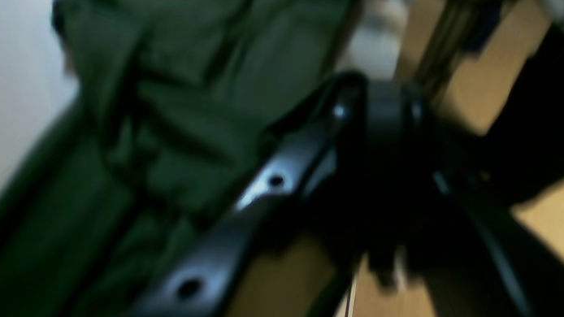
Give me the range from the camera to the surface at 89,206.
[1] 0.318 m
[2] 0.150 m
1
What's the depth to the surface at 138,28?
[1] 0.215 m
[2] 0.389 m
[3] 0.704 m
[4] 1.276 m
2
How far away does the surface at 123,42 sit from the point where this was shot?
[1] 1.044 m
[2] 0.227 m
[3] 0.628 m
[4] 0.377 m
4
